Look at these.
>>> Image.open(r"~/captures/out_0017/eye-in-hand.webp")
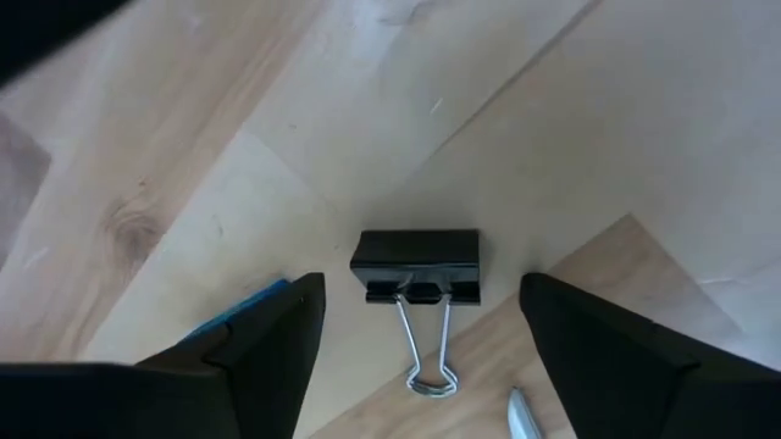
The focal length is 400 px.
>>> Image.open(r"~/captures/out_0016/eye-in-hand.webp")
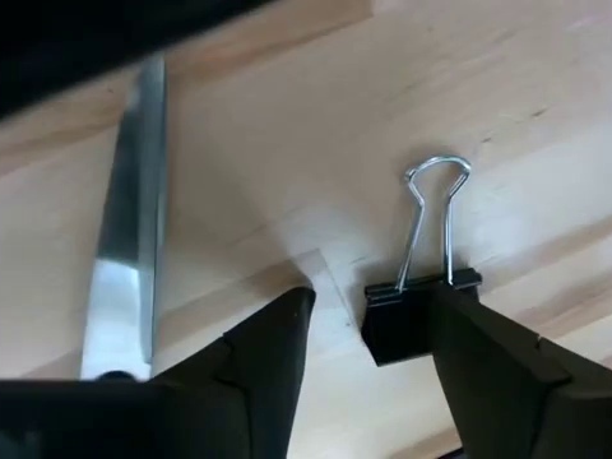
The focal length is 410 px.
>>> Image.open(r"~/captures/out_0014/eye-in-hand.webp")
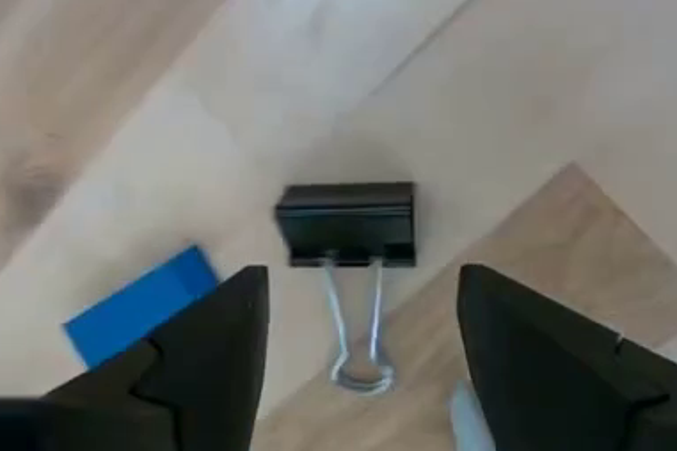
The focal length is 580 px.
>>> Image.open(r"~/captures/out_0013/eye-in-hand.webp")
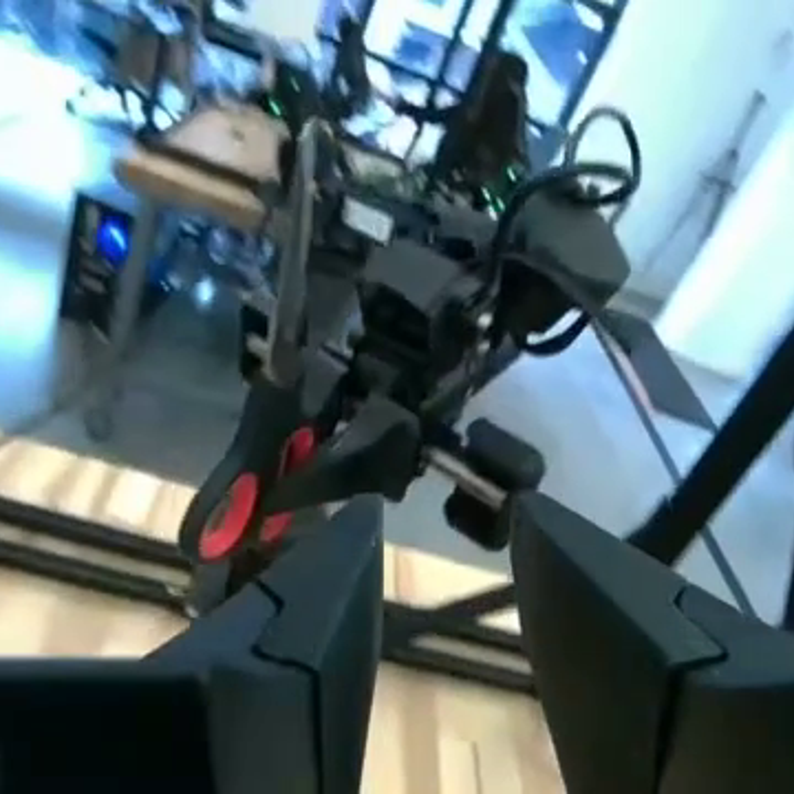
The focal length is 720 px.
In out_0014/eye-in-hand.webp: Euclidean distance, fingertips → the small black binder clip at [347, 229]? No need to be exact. I'd put it at 3 centimetres.
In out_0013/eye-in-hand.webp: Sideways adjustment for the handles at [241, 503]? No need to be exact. Probably 8 centimetres to the left.
